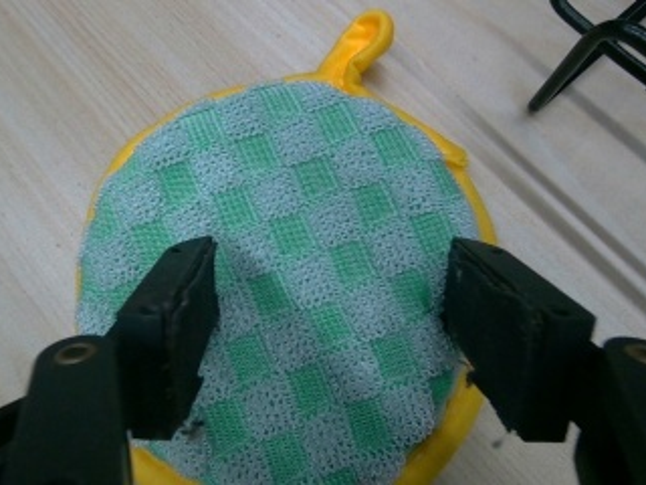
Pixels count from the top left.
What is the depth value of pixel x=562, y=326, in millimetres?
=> 67
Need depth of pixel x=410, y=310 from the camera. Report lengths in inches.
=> 4.0
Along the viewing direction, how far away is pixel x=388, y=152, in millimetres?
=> 124
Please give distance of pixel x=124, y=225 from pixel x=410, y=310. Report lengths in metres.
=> 0.068
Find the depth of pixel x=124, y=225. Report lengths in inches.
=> 3.8
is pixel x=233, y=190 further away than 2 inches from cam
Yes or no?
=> Yes
